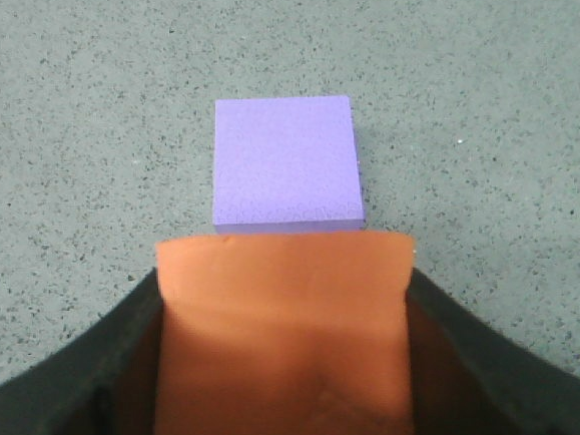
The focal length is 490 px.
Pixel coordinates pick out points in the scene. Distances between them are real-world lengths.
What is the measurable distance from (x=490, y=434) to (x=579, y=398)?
0.013 m

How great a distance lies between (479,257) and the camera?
25.0cm

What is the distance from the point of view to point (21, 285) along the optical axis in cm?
24.6

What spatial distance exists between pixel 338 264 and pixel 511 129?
0.219m

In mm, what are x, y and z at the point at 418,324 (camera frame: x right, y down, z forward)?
(25, 21, 98)

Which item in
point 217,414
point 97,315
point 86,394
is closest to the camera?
point 86,394

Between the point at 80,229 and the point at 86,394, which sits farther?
the point at 80,229

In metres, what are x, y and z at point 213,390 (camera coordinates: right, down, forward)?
(-0.015, 0.034, 0.099)

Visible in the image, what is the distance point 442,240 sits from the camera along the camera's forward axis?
0.832 feet

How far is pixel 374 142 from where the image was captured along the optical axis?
0.908 ft

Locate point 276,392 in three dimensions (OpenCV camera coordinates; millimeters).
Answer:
(-3, 34, 99)

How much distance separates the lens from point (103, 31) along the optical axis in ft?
1.024

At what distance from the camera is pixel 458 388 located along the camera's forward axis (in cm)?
8.2

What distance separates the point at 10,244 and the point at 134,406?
8.14 inches

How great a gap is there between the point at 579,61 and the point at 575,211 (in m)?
0.103

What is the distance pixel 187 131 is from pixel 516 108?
191 millimetres

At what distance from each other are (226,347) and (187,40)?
0.256 m

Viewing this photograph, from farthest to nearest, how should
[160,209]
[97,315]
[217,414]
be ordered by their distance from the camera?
[160,209]
[97,315]
[217,414]

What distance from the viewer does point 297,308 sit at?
102 mm

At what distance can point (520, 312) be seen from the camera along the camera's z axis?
0.783 feet

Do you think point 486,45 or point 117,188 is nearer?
point 117,188

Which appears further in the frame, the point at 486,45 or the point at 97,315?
the point at 486,45

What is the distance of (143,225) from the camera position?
258 millimetres
